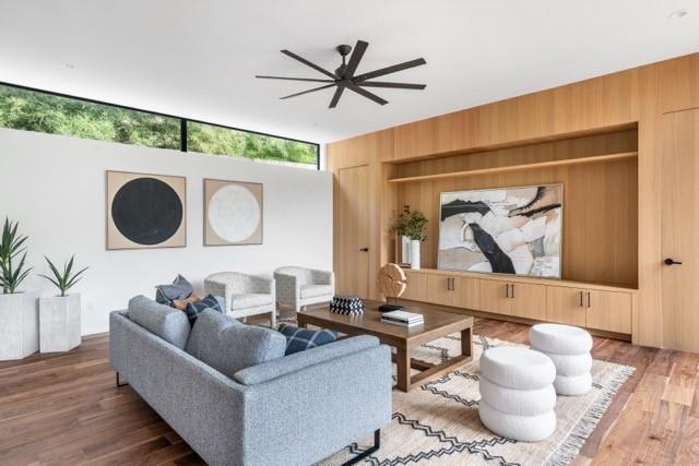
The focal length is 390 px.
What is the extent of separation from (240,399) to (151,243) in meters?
4.01

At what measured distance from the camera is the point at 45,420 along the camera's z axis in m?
2.52

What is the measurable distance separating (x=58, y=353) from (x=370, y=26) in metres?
4.25

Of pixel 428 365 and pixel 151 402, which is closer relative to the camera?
pixel 151 402

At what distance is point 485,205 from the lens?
5516mm

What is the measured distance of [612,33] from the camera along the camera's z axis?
3291 mm

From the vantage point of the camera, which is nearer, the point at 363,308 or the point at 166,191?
the point at 363,308

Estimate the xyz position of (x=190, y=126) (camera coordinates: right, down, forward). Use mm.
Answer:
(-2319, -1562, 5637)

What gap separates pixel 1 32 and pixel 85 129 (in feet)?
5.42

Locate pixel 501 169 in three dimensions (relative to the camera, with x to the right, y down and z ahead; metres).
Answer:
(2.03, -0.85, 5.15)

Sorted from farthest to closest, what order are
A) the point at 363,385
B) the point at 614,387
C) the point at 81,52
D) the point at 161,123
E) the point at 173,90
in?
the point at 161,123 → the point at 173,90 → the point at 81,52 → the point at 614,387 → the point at 363,385

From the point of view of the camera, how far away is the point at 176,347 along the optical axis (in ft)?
7.17

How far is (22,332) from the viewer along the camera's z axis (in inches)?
146

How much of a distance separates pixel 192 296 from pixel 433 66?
315cm

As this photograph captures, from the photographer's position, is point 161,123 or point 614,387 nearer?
point 614,387

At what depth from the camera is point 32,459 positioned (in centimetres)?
209

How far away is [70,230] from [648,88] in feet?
20.9

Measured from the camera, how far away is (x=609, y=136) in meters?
4.56

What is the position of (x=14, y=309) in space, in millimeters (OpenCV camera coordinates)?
(-3169, 724, 3656)

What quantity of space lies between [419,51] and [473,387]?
296cm

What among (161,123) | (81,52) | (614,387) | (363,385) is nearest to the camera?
(363,385)

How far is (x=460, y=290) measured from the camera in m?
5.45

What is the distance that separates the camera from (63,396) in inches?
113
